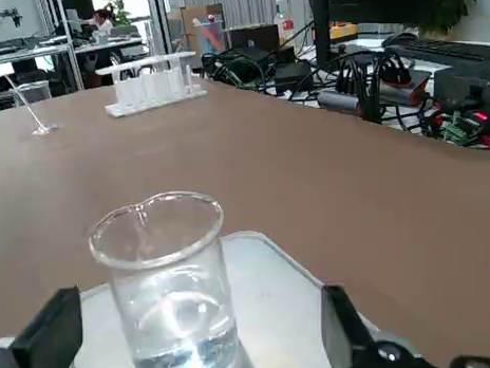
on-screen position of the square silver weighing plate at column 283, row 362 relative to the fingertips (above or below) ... below
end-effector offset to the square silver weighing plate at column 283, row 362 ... 0.035 m to the right, then 0.051 m down, then 0.029 m forward
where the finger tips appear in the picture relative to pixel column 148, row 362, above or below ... above
